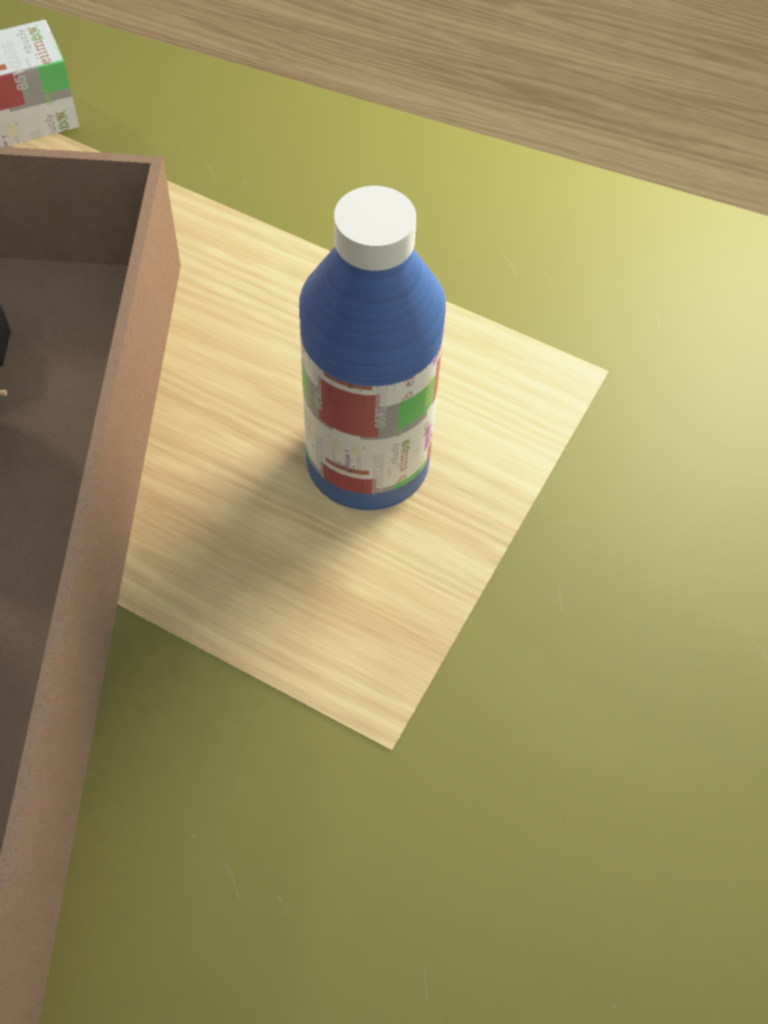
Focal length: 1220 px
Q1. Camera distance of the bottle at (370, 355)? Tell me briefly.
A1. Somewhere near 47.3 centimetres.

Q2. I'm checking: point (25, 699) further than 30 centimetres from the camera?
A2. Yes.

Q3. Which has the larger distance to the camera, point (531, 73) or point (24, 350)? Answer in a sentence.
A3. Point (531, 73), it's more distant.

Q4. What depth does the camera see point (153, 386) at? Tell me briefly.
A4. 59.1 centimetres from the camera.

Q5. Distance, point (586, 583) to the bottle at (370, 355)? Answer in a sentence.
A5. The distance is about 15.6 centimetres.

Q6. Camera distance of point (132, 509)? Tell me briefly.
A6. Maybe 56.0 centimetres.

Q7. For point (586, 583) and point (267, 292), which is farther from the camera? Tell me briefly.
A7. Point (267, 292), by depth.

